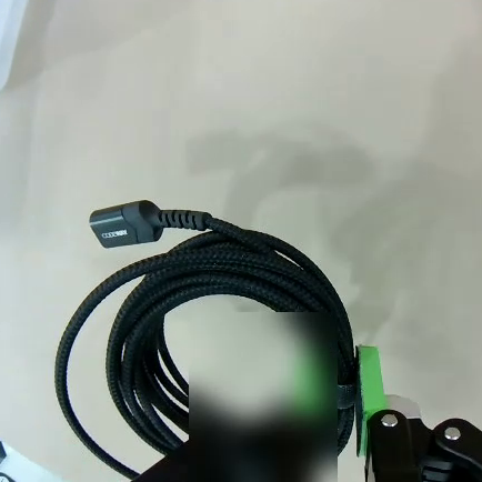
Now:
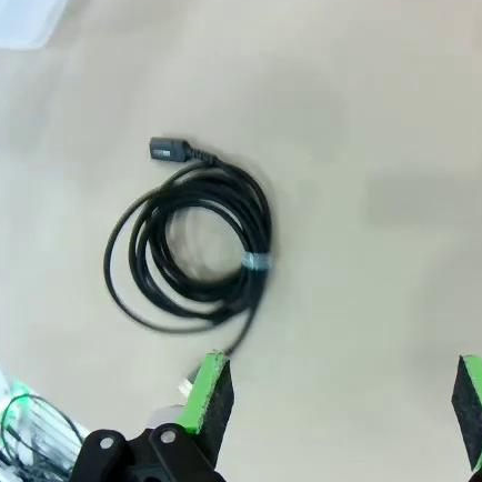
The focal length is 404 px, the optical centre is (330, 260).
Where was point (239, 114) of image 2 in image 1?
[306, 122]
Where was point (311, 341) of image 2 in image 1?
[455, 398]
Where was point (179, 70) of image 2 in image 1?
[196, 74]
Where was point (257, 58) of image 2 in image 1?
[313, 35]
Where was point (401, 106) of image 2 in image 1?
out of view
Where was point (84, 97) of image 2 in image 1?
[68, 140]
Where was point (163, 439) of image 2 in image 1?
on the gripper
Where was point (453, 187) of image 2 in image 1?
out of view
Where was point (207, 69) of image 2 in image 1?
[239, 64]
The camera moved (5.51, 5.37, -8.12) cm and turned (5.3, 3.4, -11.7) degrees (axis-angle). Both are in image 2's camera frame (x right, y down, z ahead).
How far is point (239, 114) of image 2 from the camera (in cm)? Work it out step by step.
In image 1: (306, 122)
Lens distortion: too large to triangulate
Estimated depth ≈ 27.5 cm
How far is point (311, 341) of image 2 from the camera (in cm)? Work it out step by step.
In image 1: (455, 398)
Lens distortion: too large to triangulate
Estimated depth ≈ 29.9 cm
